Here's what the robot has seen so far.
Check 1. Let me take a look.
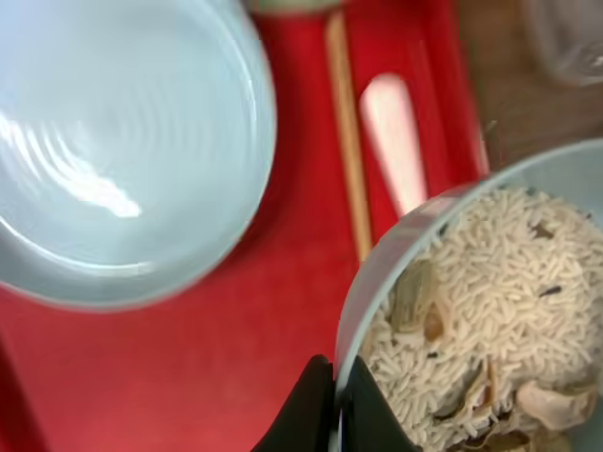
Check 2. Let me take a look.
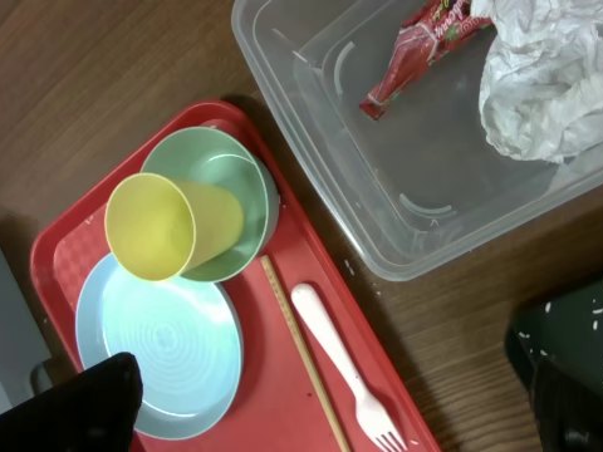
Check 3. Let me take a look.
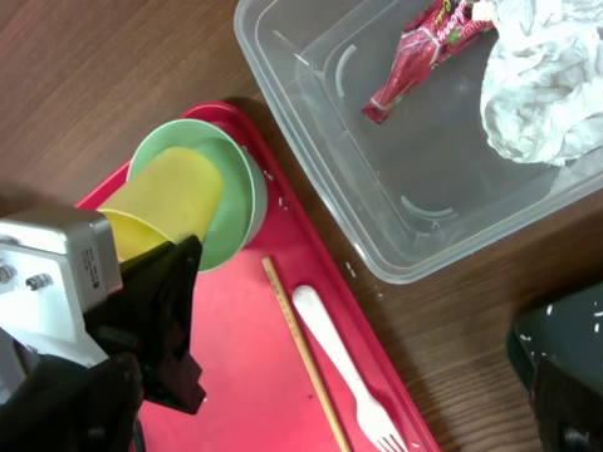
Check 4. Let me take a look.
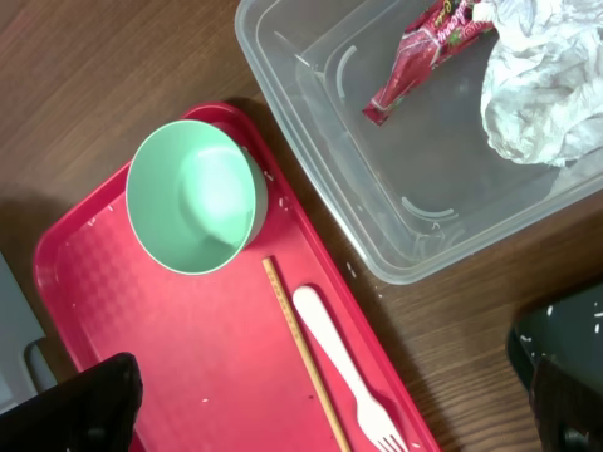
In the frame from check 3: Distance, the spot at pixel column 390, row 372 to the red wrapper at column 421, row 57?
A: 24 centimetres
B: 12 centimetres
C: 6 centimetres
A
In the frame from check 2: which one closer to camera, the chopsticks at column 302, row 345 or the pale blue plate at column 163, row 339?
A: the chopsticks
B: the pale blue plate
A
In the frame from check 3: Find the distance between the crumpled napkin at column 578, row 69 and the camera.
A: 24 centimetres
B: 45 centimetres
A
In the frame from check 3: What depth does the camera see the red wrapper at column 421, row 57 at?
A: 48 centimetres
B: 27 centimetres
B
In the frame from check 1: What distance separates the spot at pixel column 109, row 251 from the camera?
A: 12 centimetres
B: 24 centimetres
B
